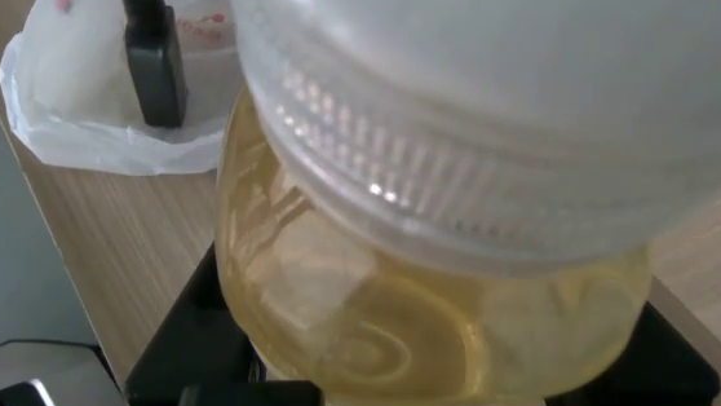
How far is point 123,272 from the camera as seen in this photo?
0.34 meters

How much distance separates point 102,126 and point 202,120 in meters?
0.11

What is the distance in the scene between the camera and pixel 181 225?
368mm

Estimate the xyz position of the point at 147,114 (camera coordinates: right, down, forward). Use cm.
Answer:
(-20.3, -8.5, 39.8)

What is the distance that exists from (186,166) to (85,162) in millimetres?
86

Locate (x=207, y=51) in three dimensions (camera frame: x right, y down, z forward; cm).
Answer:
(-17.4, -17.3, 47.6)

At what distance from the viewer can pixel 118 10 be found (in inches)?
15.11

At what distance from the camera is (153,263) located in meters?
0.34

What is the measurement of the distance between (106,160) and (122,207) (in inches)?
1.65

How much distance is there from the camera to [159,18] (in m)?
0.34

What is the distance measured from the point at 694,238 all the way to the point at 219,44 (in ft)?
1.68

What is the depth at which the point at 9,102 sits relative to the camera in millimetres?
355

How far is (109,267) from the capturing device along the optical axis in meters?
0.34

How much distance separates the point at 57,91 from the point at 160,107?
84 mm

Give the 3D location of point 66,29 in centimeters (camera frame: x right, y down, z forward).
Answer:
(-25.4, -15.1, 35.7)

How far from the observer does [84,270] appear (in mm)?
329

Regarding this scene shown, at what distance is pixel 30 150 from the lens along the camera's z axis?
0.37 m

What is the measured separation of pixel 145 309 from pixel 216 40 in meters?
0.31

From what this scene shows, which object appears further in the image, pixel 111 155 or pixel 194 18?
pixel 194 18

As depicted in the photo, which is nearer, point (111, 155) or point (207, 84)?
point (111, 155)
